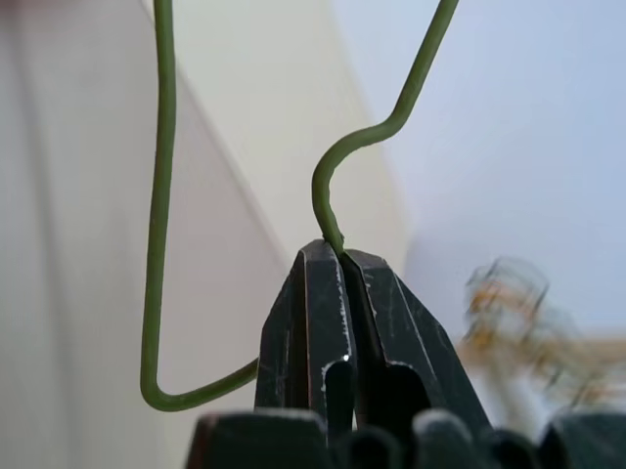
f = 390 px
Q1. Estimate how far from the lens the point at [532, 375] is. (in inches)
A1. 20.6 in

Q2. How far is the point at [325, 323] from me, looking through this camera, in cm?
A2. 6.5 cm

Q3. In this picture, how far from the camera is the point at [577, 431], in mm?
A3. 46 mm

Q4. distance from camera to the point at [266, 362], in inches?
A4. 2.4 in

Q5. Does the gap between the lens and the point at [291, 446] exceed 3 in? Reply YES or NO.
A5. NO

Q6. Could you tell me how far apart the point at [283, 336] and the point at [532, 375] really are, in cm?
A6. 58.4 cm

